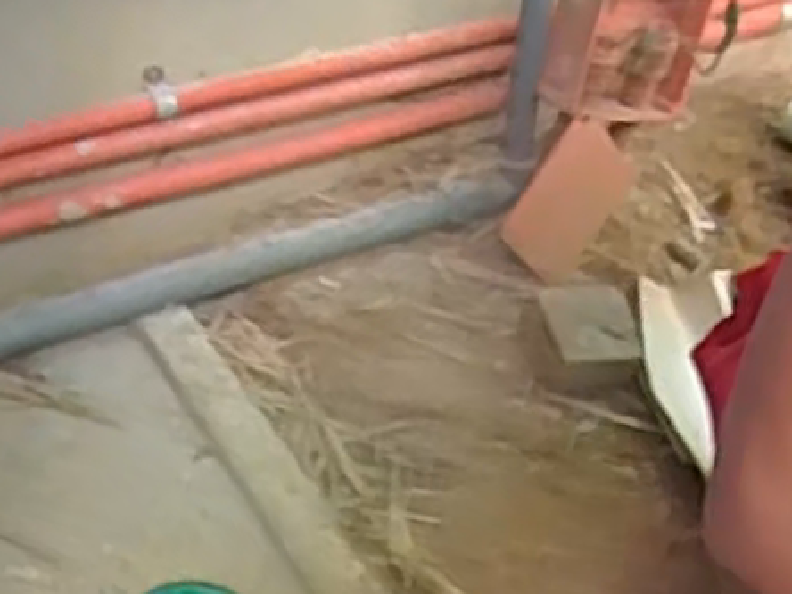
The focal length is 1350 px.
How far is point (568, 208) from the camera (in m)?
1.112
